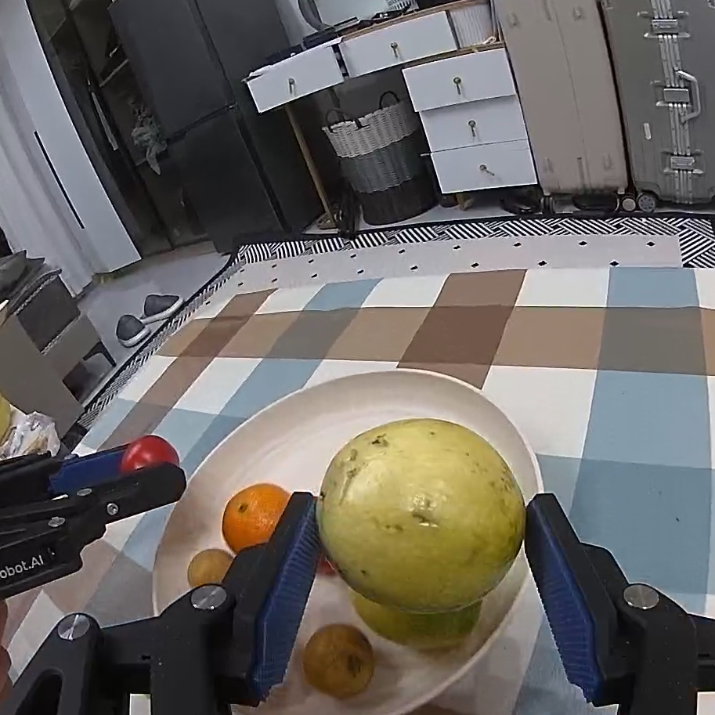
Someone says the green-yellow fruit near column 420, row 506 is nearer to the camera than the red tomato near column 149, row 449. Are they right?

yes

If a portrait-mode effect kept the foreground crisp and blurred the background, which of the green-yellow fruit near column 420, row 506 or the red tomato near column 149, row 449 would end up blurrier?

the red tomato

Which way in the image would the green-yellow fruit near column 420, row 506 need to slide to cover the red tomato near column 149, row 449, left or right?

left

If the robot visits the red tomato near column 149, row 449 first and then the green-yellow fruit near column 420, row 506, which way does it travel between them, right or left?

right

